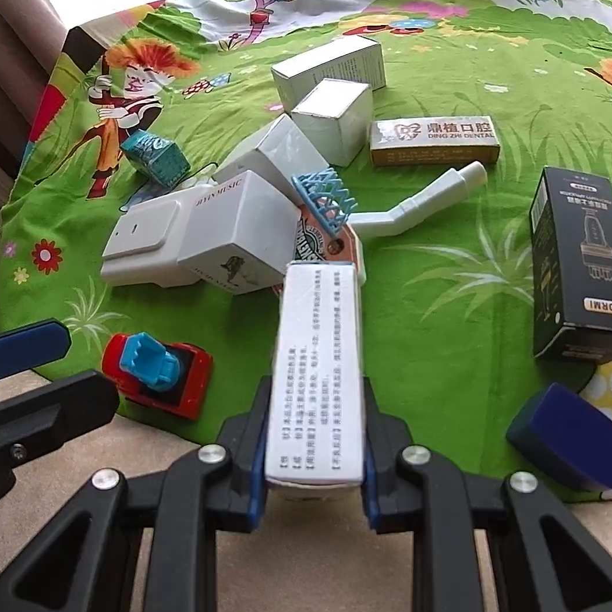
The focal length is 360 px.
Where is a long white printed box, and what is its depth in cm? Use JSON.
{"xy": [319, 362], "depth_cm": 9.5}
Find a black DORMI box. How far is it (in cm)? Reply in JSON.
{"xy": [581, 272], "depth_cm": 11.0}
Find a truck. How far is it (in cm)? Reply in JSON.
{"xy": [159, 373], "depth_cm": 14.3}
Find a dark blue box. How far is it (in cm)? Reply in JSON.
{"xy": [572, 435], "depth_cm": 9.5}
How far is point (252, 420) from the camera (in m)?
0.090
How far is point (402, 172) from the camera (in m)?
0.203
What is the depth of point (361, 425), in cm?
8.4
